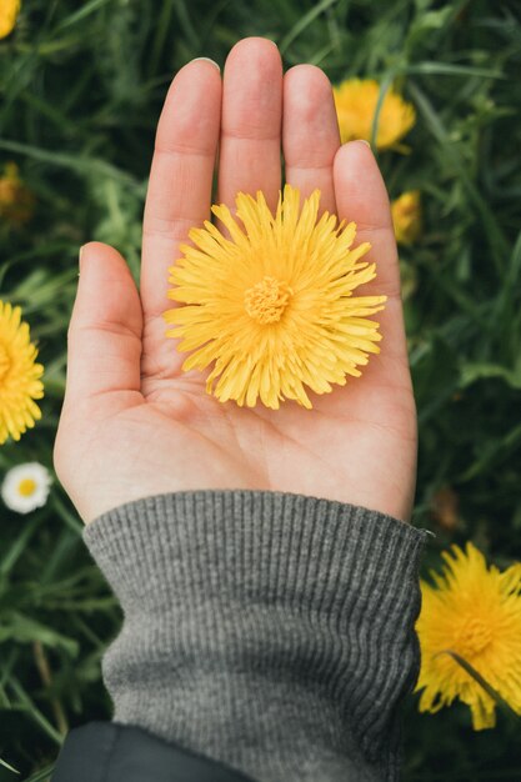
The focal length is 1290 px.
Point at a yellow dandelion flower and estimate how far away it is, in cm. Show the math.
Position in the image: (274, 302)
Edges: (259, 193), (286, 397)
Size in pixels = sqrt((286 - 259)^2 + (397 - 193)^2) = 206 px
True size: about 5.3 cm
Depth = focal length * true size / size in pixels = 1290 * 5.3 / 206 = 33.2 cm
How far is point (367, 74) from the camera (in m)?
0.406
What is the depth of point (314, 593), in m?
0.299
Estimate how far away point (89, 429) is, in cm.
31.3
